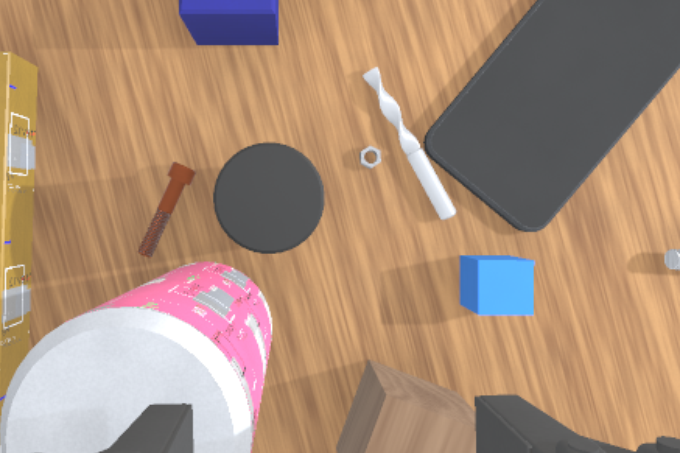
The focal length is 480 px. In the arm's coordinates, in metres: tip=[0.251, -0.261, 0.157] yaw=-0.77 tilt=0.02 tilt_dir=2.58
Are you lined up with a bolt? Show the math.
Bolt: pixel (165, 206)
Where the gripper would land: (312, 315)
Offset right in the image: about -0.069 m
Offset up in the image: about 0.057 m
Image right, in the arm's axes = (cos(yaw), sin(yaw)) = (cos(-0.77), sin(-0.77)) = (0.718, -0.696)
Image up, in the arm's axes = (-sin(yaw), cos(yaw)) = (0.696, 0.718)
Move = offset right * image right + offset up * image up = -0.069 * (0.718, -0.696) + 0.057 * (0.696, 0.718) = (-0.010, 0.089) m
New position = tip + move = (0.251, -0.261) + (-0.010, 0.089) = (0.241, -0.172) m
Length of the move = sqrt((-0.010)^2 + 0.089^2) = 0.090 m
Lined up (within 0.02 m)? 0.090 >= 0.02, so no
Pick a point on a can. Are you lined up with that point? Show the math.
Can: pixel (143, 366)
Where the gripper would land: (312, 315)
Offset right in the image: about -0.046 m
Offset up in the image: about 0.015 m (as if seen from straight overhead; perspective puts the point's pixel below the landing spot)
Image right, in the arm's axes = (cos(yaw), sin(yaw)) = (cos(-0.77), sin(-0.77)) = (0.718, -0.696)
Image up, in the arm's axes = (-sin(yaw), cos(yaw)) = (0.696, 0.718)
Move = offset right * image right + offset up * image up = -0.046 * (0.718, -0.696) + 0.015 * (0.696, 0.718) = (-0.023, 0.043) m
New position = tip + move = (0.251, -0.261) + (-0.023, 0.043) = (0.228, -0.218) m
Length of the move = sqrt((-0.023)^2 + 0.043^2) = 0.049 m
Lined up (within 0.02 m)? 0.049 >= 0.02, so no
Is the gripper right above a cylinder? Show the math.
Cylinder: pixel (268, 198)
Where the gripper would land: (312, 315)
Offset right in the image: about -0.017 m
Offset up in the image: about 0.058 m
Image right, in the arm's axes = (cos(yaw), sin(yaw)) = (cos(-0.77), sin(-0.77)) = (0.718, -0.696)
Image up, in the arm's axes = (-sin(yaw), cos(yaw)) = (0.696, 0.718)
Move = offset right * image right + offset up * image up = -0.017 * (0.718, -0.696) + 0.058 * (0.696, 0.718) = (0.028, 0.053) m
New position = tip + move = (0.251, -0.261) + (0.028, 0.053) = (0.279, -0.208) m
Length of the move = sqrt(0.028^2 + 0.053^2) = 0.060 m
Lined up (within 0.02 m)? 0.060 >= 0.02, so no
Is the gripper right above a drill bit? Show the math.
Drill bit: pixel (413, 148)
Where the gripper would land: (312, 315)
Offset right in the image: about 0.051 m
Offset up in the image: about 0.082 m
Image right, in the arm's axes = (cos(yaw), sin(yaw)) = (cos(-0.77), sin(-0.77)) = (0.718, -0.696)
Image up, in the arm's axes = (-sin(yaw), cos(yaw)) = (0.696, 0.718)
Move = offset right * image right + offset up * image up = 0.051 * (0.718, -0.696) + 0.082 * (0.696, 0.718) = (0.094, 0.023) m
New position = tip + move = (0.251, -0.261) + (0.094, 0.023) = (0.345, -0.238) m
Length of the move = sqrt(0.094^2 + 0.023^2) = 0.097 m
Lined up (within 0.02 m)? 0.097 >= 0.02, so no
